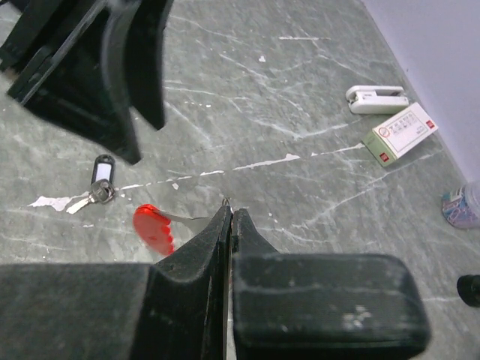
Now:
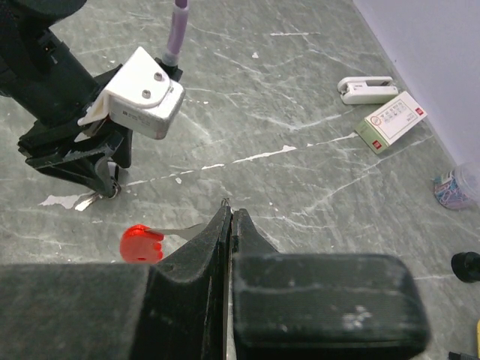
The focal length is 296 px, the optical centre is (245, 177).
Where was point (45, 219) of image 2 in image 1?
[34, 221]
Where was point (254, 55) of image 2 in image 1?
[261, 59]
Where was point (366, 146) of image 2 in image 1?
[373, 158]
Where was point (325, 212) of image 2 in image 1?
[327, 226]
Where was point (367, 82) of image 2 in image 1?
[377, 91]
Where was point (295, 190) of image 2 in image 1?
[296, 201]
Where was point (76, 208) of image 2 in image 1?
[67, 210]
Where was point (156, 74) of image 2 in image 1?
moved
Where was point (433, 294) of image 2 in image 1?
[437, 317]
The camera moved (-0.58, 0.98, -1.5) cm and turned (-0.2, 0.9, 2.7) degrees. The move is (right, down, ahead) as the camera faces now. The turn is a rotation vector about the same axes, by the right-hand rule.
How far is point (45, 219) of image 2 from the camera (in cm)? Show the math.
Match in image 1: (34, 221)
Lens distortion: small
With the camera's turn undone = (34, 221) rotated by (0.2, -0.9, -2.7) degrees = (29, 231)
Disparity in x = 29 - 45 = -16 px
Pixels from centre = 29 - 245 = -216 px
Depth = (focal length × move right - pixels from centre × move ahead) / disparity = (296 × (-0.58) - (-216) × (-1.5)) / (-16) = (-171.68 - 324) / (-16) = -495.68 / (-16) = 31.0 cm
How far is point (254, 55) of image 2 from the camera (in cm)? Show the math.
Match in image 1: (261, 59)
Lens distortion: small
With the camera's turn undone = (261, 59) rotated by (0.2, -0.9, -2.7) degrees = (251, 57)
Disparity in x = 251 - 254 = -3 px, too small to triangulate
Estimated depth ≈ 49.1 cm
